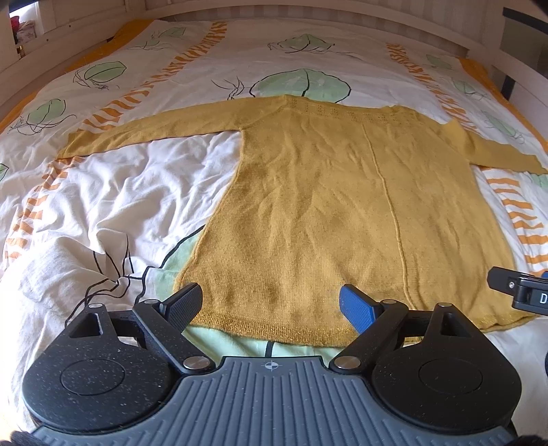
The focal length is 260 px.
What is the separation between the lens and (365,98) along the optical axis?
19.47 inches

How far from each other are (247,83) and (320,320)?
57.9 cm

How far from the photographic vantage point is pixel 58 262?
16.4 centimetres

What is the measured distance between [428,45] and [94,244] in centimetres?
153.0

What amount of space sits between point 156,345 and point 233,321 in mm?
135

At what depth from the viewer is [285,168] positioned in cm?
33.9

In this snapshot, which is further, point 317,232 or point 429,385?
point 317,232

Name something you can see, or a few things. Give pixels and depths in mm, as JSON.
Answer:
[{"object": "mustard-yellow knit sweater", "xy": [325, 205], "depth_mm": 289}, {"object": "rumpled white duvet", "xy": [120, 191], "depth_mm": 306}]

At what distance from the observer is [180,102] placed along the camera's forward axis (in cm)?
49.6

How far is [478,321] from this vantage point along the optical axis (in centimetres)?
18.0

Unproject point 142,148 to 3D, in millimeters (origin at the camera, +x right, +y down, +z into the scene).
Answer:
(-221, -138, 383)

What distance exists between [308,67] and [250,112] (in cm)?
35.1

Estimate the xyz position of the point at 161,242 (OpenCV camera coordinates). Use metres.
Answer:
(-0.122, 0.016, 0.265)

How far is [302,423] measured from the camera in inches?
1.61

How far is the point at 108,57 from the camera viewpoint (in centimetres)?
58.7

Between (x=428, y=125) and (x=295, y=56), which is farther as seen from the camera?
(x=295, y=56)

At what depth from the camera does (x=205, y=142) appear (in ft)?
1.25

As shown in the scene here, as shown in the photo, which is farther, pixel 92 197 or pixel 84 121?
pixel 84 121
